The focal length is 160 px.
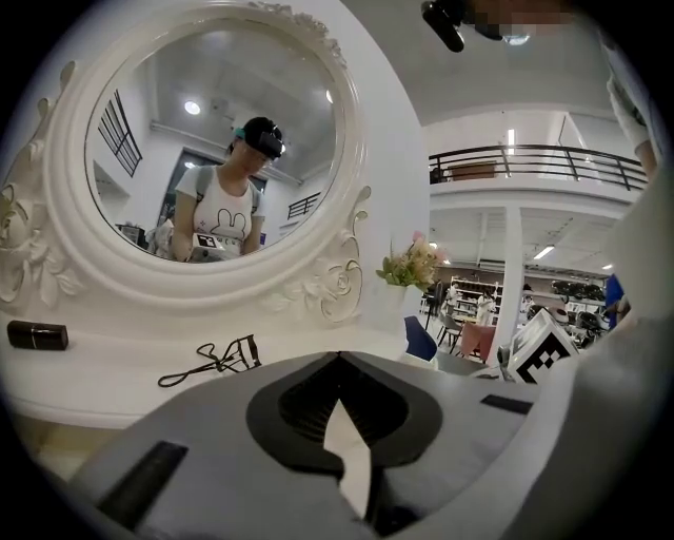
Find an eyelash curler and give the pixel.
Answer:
(216, 359)

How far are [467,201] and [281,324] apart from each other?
332.4 centimetres

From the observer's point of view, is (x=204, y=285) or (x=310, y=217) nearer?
(x=204, y=285)

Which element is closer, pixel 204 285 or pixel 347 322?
pixel 204 285

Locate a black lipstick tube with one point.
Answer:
(37, 335)

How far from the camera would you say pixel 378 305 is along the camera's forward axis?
402 mm

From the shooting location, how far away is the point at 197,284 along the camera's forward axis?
141 millimetres

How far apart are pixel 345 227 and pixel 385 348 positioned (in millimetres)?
240

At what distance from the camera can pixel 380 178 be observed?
418mm

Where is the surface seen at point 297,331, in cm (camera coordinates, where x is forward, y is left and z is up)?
(25.7, 6.9, -10.6)

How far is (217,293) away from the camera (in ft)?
0.519

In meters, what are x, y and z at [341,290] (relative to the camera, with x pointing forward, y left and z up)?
(0.290, -0.007, -0.038)

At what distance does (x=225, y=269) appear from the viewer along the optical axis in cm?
16.5

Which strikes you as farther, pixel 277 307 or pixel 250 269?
pixel 277 307

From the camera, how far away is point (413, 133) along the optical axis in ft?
2.219

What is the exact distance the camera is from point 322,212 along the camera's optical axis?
26.7 cm

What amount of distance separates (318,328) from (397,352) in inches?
5.80

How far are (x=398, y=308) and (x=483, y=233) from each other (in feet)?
13.627

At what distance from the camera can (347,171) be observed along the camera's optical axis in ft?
1.006
